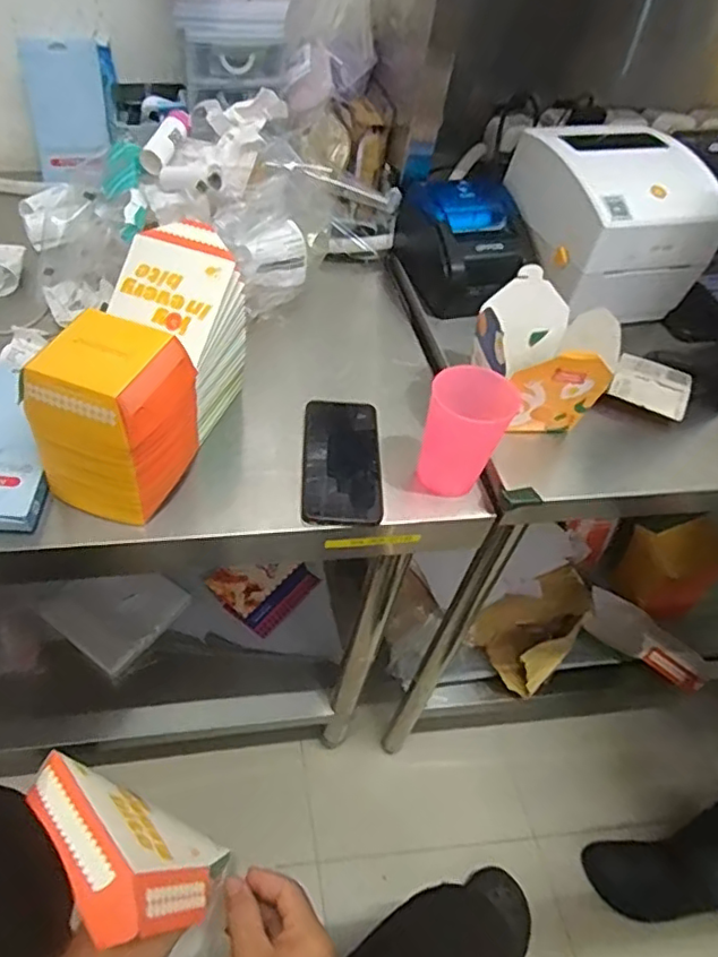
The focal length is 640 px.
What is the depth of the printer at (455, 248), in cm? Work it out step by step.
Opposite edges: (392, 248), (533, 248)
True size: about 18.3 cm
Apparent size = 533 - 392 = 141 px
Distance = focal length * true size / apparent size = 640 * 18.3 / 141 = 83.1 cm
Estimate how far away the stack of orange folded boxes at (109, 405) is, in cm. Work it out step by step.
Opposite edges: (108, 314), (108, 520)
True size: about 19.2 cm
Apparent size = 520 - 314 = 206 px
Distance = focal length * true size / apparent size = 640 * 19.2 / 206 = 59.7 cm
